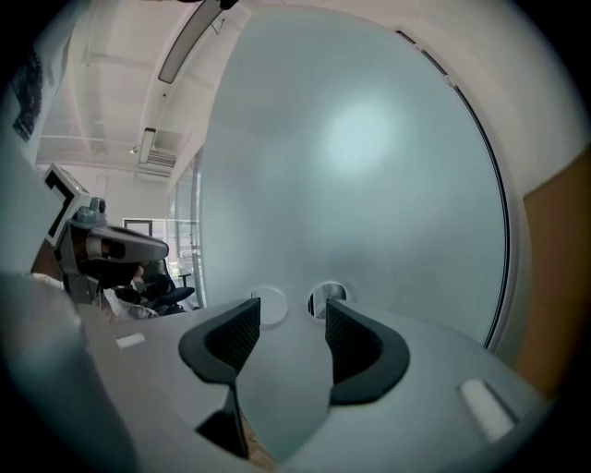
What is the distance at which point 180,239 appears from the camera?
1.791m

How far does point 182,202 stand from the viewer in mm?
1754

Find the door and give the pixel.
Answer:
(369,166)

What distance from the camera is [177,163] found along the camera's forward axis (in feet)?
7.227

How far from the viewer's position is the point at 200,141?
1439 millimetres

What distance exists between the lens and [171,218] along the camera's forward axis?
226.7cm

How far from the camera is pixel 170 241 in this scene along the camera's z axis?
91.96 inches

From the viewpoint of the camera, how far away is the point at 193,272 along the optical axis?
1.460 m
